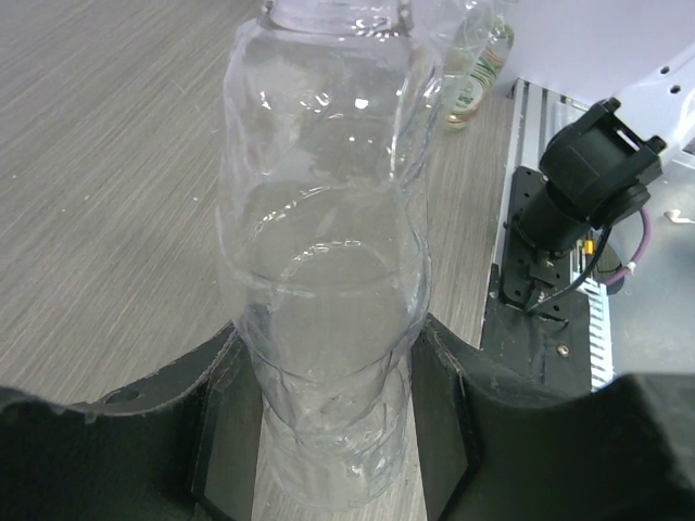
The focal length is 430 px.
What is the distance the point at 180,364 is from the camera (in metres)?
0.092

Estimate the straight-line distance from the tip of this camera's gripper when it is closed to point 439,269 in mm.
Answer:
279

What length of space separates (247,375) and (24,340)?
284 millimetres

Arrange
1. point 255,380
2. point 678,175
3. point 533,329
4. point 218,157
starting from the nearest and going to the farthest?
point 255,380
point 533,329
point 218,157
point 678,175

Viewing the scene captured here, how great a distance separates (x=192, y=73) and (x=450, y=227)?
0.344 meters

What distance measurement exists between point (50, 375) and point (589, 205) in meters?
0.430

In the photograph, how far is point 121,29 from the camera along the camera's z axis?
19.97 inches

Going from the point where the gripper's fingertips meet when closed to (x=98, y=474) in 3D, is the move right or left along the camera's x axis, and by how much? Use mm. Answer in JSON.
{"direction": "left", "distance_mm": 25}

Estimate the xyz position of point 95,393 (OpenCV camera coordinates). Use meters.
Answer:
(-0.174, 0.090, 0.289)

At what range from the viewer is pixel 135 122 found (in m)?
0.431

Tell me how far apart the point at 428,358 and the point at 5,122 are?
0.478m

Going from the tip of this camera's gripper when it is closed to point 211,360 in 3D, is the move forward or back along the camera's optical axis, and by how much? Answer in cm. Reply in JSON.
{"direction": "back", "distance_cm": 5.7}

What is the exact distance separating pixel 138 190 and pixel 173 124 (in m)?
0.095

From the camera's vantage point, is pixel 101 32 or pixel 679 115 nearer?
pixel 679 115

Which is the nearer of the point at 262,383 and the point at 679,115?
the point at 262,383

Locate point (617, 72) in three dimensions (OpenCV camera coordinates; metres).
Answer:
(0.378, -0.268, 0.592)

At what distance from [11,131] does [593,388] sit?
0.580 meters

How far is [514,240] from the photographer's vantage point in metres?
0.444

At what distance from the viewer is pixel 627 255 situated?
47.9 cm

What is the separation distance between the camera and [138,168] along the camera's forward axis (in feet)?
1.315

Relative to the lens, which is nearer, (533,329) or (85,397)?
(85,397)

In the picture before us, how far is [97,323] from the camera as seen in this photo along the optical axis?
31.5 centimetres

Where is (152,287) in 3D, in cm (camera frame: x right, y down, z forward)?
(-15.7, 1.9, 34.0)

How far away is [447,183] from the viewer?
0.482 m

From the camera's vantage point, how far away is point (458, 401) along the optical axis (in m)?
0.076

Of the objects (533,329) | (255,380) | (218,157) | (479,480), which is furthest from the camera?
(218,157)

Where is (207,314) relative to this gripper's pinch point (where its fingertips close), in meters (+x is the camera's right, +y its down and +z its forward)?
(-0.108, 0.023, 0.189)
